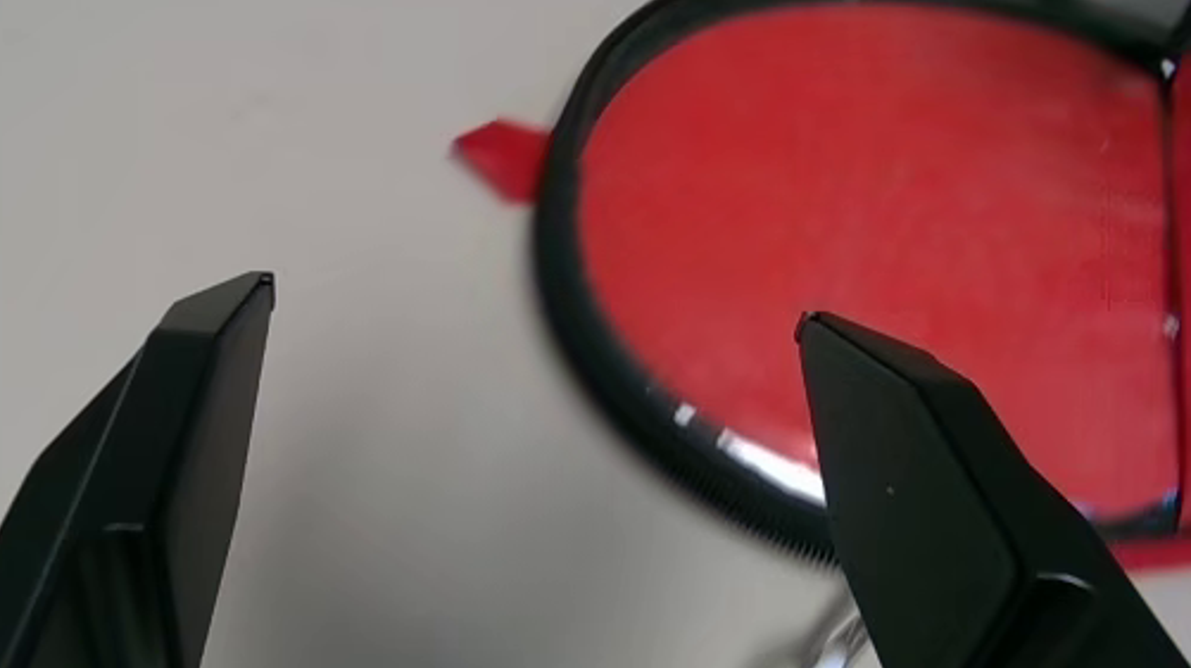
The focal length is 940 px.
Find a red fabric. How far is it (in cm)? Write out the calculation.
Location: (942, 177)
Edge pixels: (580, 181), (1167, 289)
Apparent size = sqrt((1167 - 580)^2 + (289 - 181)^2) = 597 px
True size ≈ 14.6 cm
Distance from the camera = focal length * true size / apparent size = 940 * 14.6 / 597 = 23.0 cm
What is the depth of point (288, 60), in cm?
30.1
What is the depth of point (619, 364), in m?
0.238
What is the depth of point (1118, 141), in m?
0.245
